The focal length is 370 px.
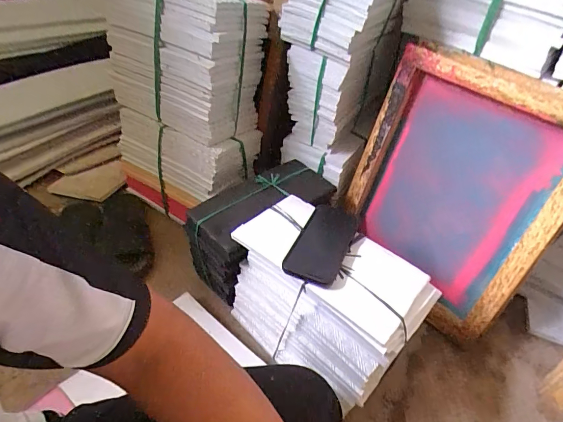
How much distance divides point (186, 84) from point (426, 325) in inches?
25.14

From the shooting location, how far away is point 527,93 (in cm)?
53.9

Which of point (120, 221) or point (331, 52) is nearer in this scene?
point (331, 52)

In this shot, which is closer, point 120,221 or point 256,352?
point 256,352

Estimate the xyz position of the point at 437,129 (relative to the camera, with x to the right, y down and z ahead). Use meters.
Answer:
(0.281, -0.147, 0.647)

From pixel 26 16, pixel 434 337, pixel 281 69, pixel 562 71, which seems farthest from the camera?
pixel 26 16

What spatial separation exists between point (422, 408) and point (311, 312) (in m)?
0.261

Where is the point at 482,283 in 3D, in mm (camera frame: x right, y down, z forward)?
(368, 132, 650)

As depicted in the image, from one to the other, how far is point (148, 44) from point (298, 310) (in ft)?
1.838

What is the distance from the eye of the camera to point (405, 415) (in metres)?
0.607

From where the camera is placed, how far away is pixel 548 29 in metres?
0.549

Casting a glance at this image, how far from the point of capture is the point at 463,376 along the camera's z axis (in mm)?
642

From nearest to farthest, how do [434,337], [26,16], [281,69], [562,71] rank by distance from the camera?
1. [562,71]
2. [434,337]
3. [281,69]
4. [26,16]

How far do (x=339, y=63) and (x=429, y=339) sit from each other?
0.531 m

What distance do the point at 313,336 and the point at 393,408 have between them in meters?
0.195

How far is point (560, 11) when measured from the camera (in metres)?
0.534

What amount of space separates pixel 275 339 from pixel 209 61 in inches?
20.02

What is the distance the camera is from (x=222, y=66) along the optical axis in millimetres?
682

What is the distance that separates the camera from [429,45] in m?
0.658

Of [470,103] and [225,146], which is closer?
[470,103]

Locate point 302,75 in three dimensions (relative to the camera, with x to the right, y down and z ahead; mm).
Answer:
(41, -264, 720)

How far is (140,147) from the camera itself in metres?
0.858

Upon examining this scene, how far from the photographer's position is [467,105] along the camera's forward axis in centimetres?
60.5
